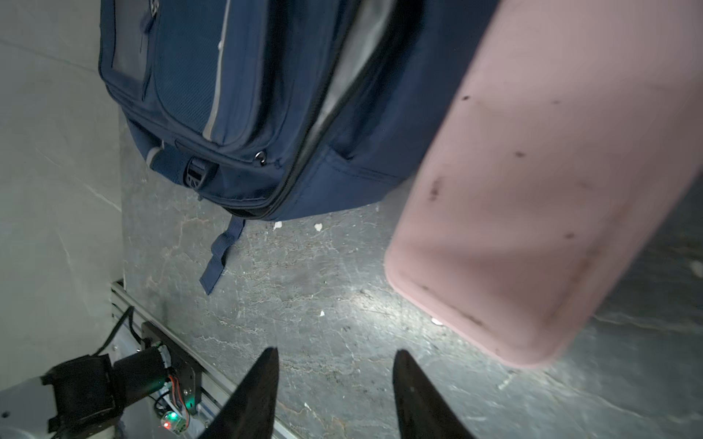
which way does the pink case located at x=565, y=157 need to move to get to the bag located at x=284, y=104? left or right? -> Left
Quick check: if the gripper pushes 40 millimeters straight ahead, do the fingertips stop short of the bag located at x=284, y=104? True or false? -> True
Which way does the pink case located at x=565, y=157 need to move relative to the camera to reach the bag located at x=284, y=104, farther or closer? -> Farther
